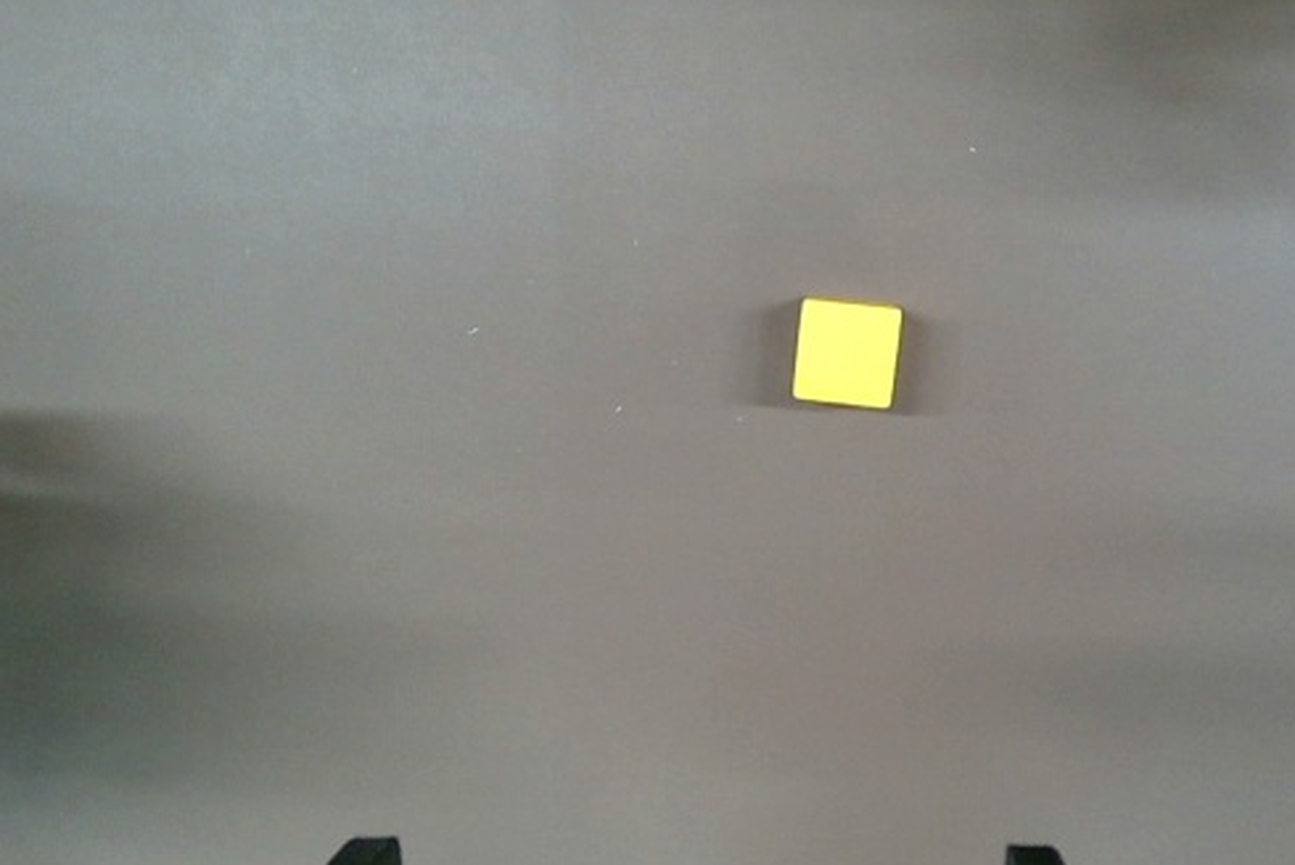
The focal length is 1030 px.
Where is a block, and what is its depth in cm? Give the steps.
Pixel: (847, 337)
Endpoints: (842, 402), (853, 302)
Size in the image = sqrt((853 - 842)**2 + (402 - 302)**2) = 101 px
Physical size ~ 5.0 cm
Distance from the camera = focal length * physical size / size in the image = 1030 * 5.0 / 101 = 51.0 cm
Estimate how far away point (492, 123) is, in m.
0.54
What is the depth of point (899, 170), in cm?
53.4
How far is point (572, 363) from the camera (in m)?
0.57
